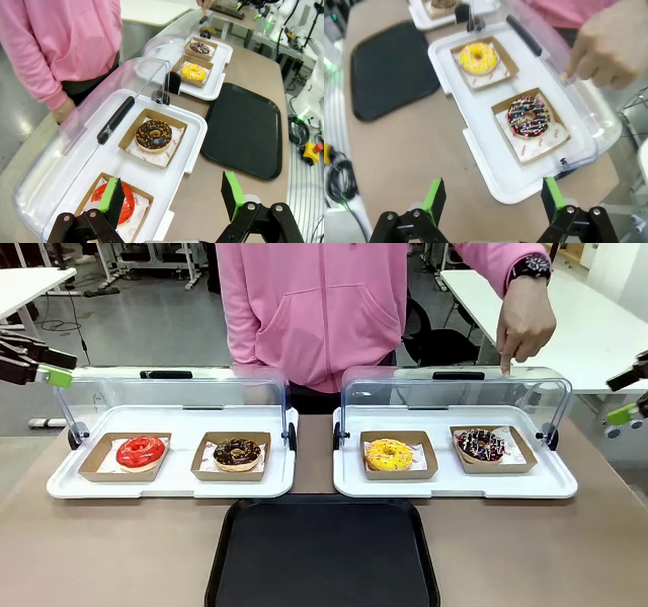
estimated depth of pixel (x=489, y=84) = 0.42 m.
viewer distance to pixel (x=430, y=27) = 0.49 m.
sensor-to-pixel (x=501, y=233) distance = 0.32 m.
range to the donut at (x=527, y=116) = 0.37 m.
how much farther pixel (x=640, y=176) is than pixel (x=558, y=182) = 0.77 m.
